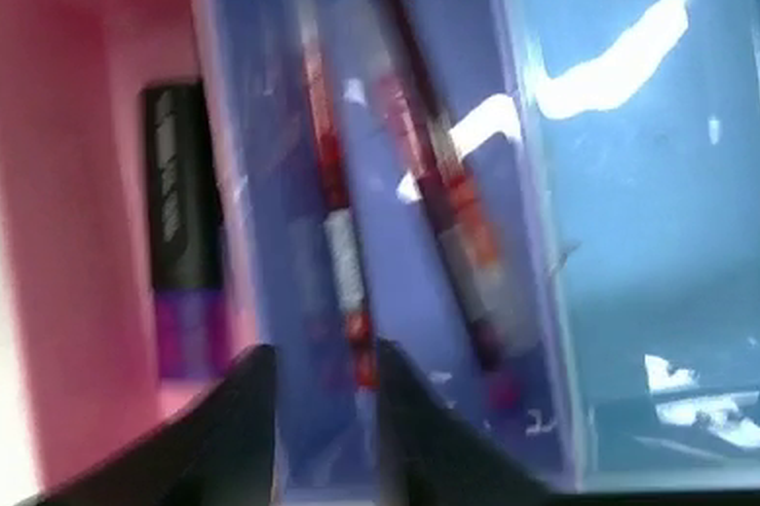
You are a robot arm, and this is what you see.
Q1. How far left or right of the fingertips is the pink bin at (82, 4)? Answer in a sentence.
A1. The arm's lateral step to align the jaws with the pink bin at (82, 4) is 8.5 centimeters to the left.

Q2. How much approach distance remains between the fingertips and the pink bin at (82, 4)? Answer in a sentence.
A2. For the fingertips to be even with the pink bin at (82, 4), the arm must advance 15.0 centimeters.

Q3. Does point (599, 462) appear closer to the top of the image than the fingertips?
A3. No.

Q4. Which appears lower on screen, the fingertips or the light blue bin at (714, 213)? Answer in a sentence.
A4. In the shot, the fingertips appear lower than the light blue bin at (714, 213).

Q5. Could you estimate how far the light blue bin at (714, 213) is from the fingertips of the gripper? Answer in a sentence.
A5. From the end effector fingertips to the light blue bin at (714, 213) it is 14.2 centimeters.

